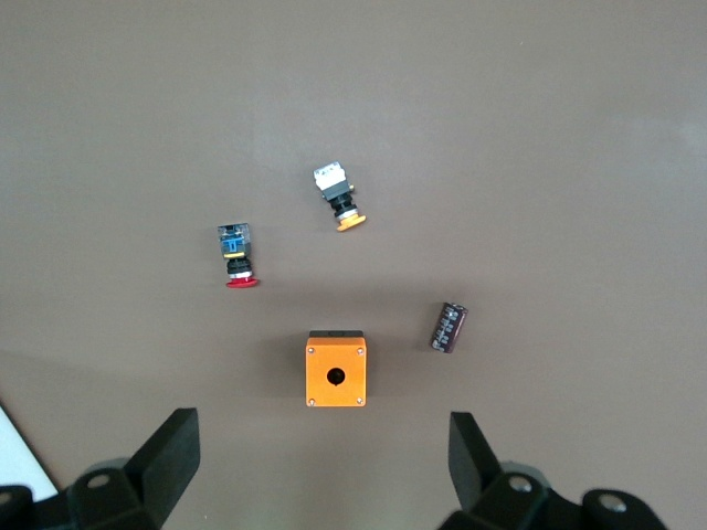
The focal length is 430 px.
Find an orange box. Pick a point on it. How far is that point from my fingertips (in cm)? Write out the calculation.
Where the fingertips would meet: pixel (328, 422), depth ≈ 16.4 cm
Orange box: pixel (335, 353), depth ≈ 51.0 cm
Forward = object depth − fingertip depth = 51.0 − 16.4 = 34.6 cm
Right of the fingertips ≈ -1.4 cm
Down from the fingertips ≈ 4.4 cm
Distance = √(forward² + right² + down²) = √(34.6² + (-1.4)² + 4.4²) = 34.9 cm
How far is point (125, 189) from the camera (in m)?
0.530
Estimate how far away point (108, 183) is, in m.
0.528
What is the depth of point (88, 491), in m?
0.102
